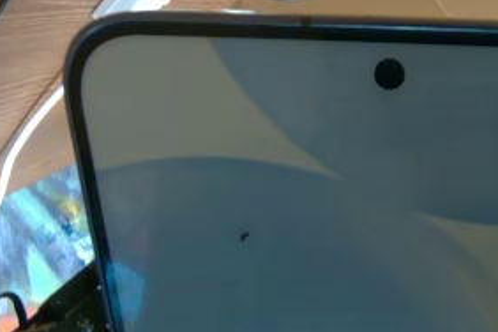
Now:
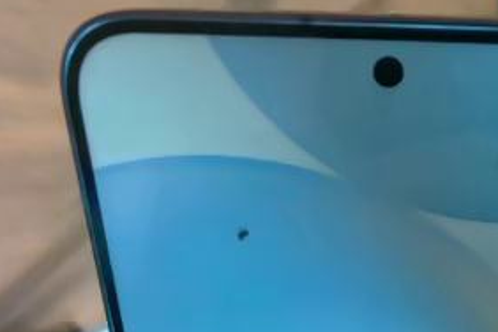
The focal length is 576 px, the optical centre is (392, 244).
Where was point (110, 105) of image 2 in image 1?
moved
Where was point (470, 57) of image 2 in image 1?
moved
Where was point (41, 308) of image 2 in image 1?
out of view
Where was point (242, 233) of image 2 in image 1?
moved
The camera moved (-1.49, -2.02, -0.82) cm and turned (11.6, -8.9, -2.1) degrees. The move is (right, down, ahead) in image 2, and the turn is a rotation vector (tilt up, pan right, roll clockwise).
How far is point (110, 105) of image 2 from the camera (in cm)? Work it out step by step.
Match in image 1: it moved, so can't triangulate
Depth by eye ≈ 6.7 cm
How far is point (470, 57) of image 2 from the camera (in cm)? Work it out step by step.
Match in image 1: it moved, so can't triangulate
Depth by eye ≈ 6.4 cm
